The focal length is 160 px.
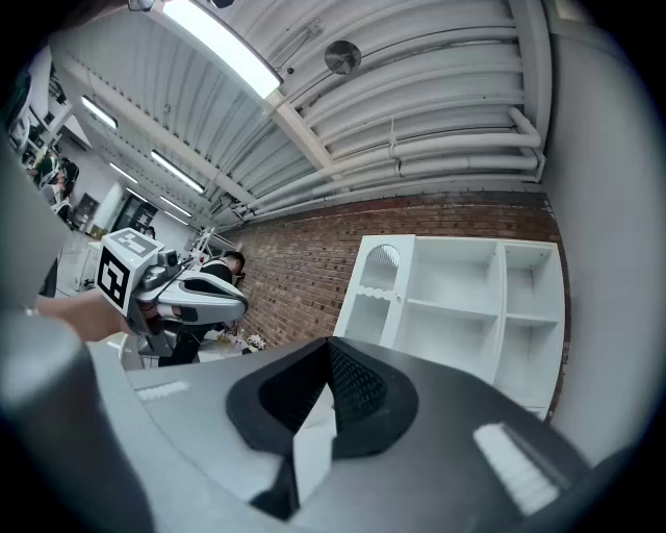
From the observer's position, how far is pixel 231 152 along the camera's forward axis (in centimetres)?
183.9

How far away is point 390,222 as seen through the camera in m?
1.254

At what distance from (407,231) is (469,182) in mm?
655

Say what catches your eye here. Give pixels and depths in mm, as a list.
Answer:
- door [377, 283]: 773 mm

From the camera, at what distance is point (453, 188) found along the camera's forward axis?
39.82 inches

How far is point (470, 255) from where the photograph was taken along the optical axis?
67.7cm

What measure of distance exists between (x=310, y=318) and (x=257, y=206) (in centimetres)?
207.0

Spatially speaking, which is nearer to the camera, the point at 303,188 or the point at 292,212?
the point at 303,188

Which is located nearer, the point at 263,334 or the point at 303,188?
the point at 263,334

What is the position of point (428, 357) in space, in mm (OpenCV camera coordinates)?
(506, 499, 672)

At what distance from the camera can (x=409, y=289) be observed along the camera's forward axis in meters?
0.698

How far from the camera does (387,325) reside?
0.646 metres

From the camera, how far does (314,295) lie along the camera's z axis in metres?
1.394

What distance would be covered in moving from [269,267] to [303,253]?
25.35 inches

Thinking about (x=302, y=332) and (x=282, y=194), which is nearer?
(x=302, y=332)

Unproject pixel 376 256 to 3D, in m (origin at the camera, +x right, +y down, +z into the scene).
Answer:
(0.246, -0.029, 0.844)

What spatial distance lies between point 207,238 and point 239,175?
133.0 cm

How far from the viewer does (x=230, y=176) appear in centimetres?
246.6
